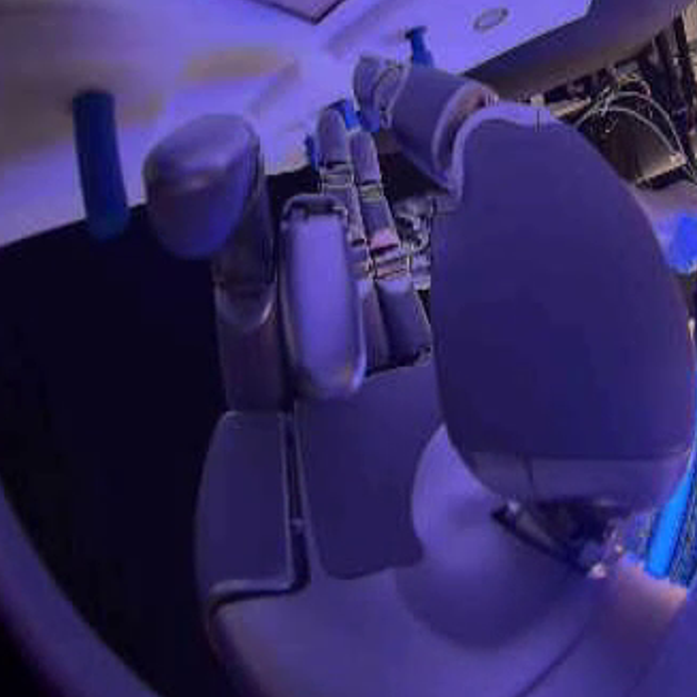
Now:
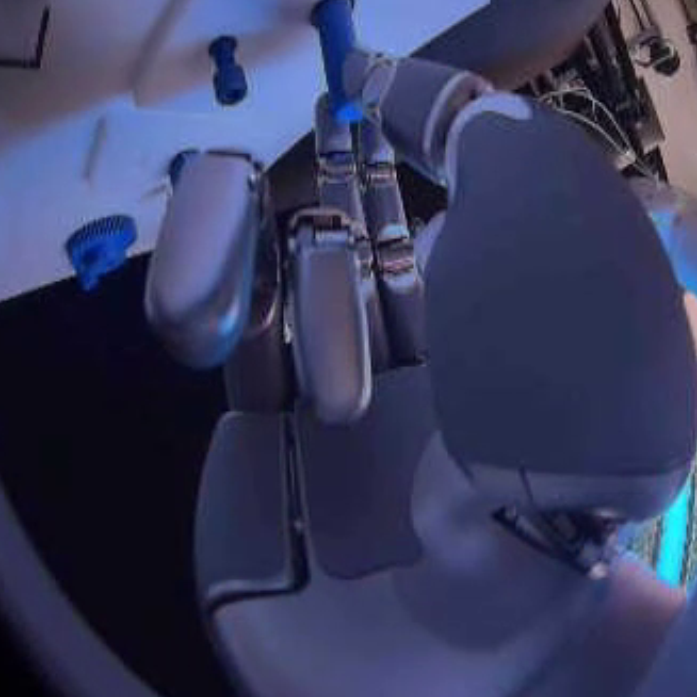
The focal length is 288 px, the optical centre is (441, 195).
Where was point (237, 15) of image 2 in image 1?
[431, 9]
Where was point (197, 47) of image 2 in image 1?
[394, 25]
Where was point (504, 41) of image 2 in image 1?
[585, 40]
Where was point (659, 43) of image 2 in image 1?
out of view
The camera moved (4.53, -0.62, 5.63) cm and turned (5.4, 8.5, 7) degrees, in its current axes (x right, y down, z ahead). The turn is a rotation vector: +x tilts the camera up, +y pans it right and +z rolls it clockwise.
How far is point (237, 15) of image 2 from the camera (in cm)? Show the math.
Same point in image 1: (431, 9)
Lens distortion: too large to triangulate
Estimated depth ≈ 8.8 cm
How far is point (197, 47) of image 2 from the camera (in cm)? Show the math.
Same point in image 1: (394, 25)
Lens distortion: too large to triangulate
Estimated depth ≈ 8.5 cm
